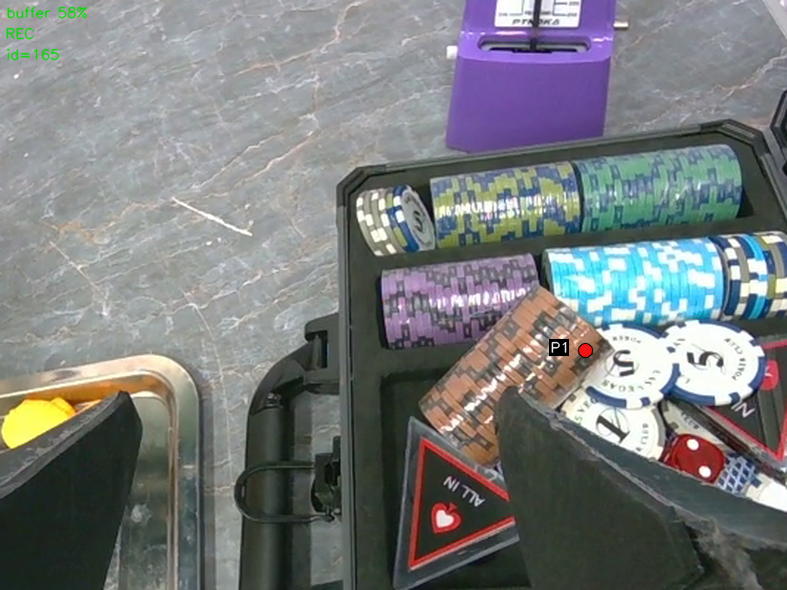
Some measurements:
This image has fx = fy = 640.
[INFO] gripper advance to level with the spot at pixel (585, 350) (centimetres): 6.2
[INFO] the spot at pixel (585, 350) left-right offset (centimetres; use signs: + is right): 9.8
